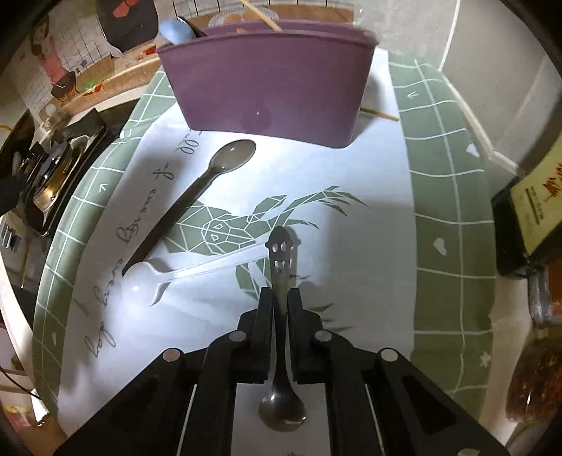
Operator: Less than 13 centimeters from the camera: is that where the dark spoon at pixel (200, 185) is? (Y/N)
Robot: N
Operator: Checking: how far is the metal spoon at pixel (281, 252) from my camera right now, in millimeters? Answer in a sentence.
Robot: Relative to the camera, the metal spoon at pixel (281, 252) sits at a depth of 140 millimeters.
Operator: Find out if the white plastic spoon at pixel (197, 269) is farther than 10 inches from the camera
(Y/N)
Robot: N
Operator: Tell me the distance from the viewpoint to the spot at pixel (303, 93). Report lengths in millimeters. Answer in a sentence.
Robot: The spot at pixel (303, 93) appears at a camera distance of 139 millimeters.
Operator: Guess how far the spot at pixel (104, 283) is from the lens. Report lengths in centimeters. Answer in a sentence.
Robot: In this image, the depth of the spot at pixel (104, 283) is roughly 14.1 centimeters.
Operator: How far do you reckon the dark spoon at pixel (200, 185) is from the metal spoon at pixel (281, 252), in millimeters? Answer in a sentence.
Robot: The distance separating the dark spoon at pixel (200, 185) and the metal spoon at pixel (281, 252) is roughly 93 millimeters.
